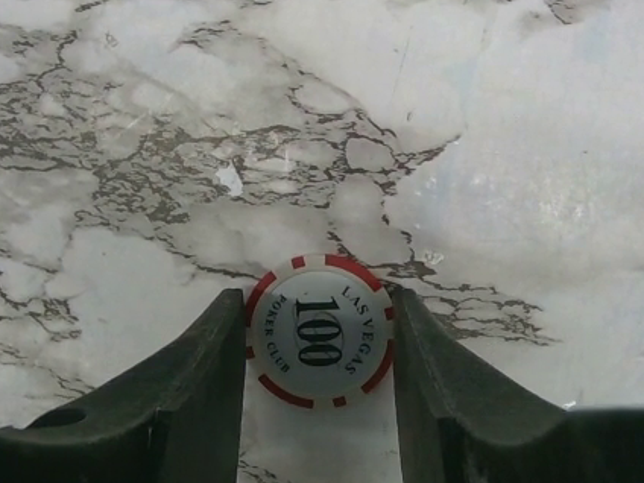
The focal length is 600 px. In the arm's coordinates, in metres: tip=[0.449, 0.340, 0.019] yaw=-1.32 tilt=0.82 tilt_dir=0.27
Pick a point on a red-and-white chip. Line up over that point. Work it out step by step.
Red-and-white chip: at (321, 331)
Going straight down, the gripper lands at: (322, 305)
Gap right in the picture: about -0.001 m
Gap up in the picture: about -0.007 m
Picture right, in the arm's axes = (cos(yaw), sin(yaw)) = (cos(-1.32), sin(-1.32)) = (0.248, -0.969)
Picture up, in the arm's axes = (-sin(yaw), cos(yaw)) = (0.969, 0.248)
Move = gap right * picture right + gap up * picture up = -0.001 * (0.248, -0.969) + (-0.007) * (0.969, 0.248) = (-0.007, -0.001) m
Goal = tip + move = (0.449, 0.340) + (-0.007, -0.001) = (0.442, 0.339) m
Length of the move = sqrt((-0.007)^2 + (-0.001)^2) = 0.007 m
Already lined up (within 0.02 m)? 0.007 < 0.02, so yes
